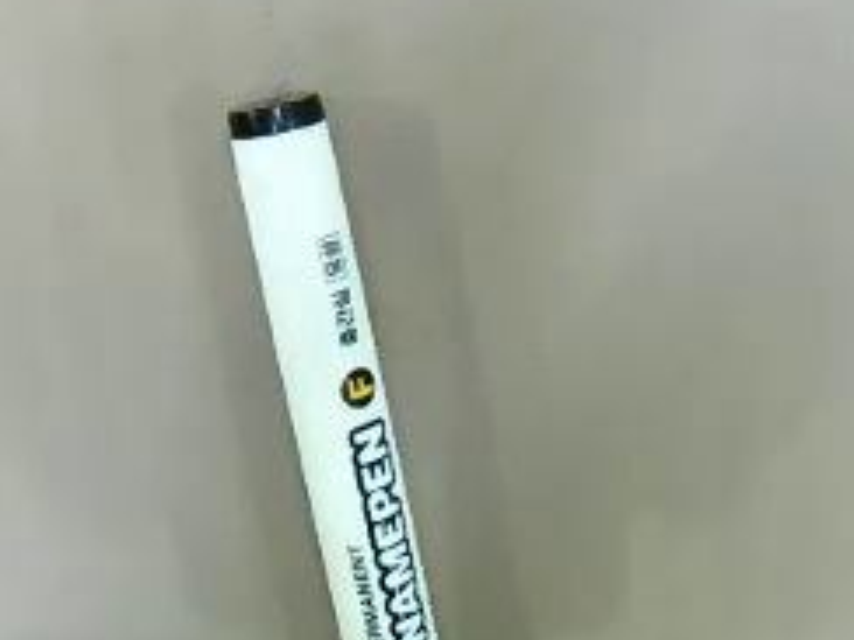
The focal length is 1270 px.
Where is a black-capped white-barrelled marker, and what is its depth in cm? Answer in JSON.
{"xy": [281, 138], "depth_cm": 12.3}
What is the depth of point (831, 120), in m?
0.128
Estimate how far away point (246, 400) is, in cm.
14.2
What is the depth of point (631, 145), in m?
0.130
